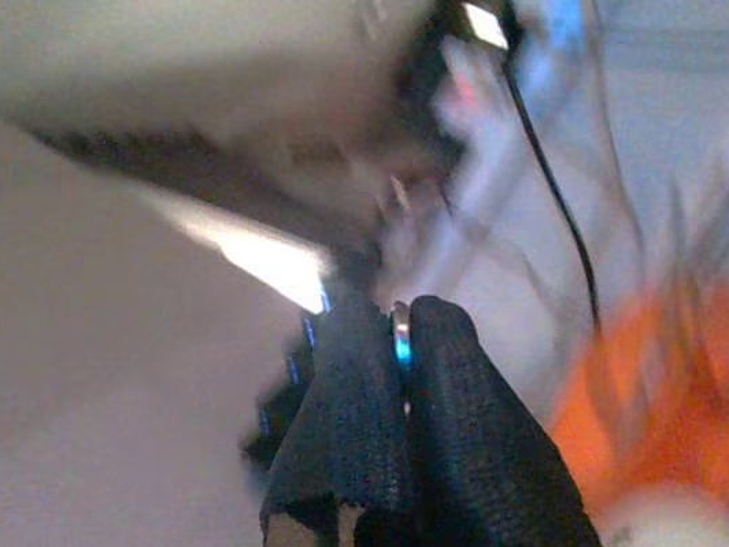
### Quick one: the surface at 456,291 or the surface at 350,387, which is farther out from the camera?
The surface at 456,291, it's more distant.

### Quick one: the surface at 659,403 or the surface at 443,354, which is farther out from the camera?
The surface at 659,403, it's more distant.

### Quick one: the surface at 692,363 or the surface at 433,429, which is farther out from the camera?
The surface at 692,363, it's more distant.

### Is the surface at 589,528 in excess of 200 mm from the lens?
No

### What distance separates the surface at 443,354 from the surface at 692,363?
Roughly 348 mm.

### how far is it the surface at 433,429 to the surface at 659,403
Roughly 353 mm in a straight line.

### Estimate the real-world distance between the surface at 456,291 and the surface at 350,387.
Just about 548 mm.

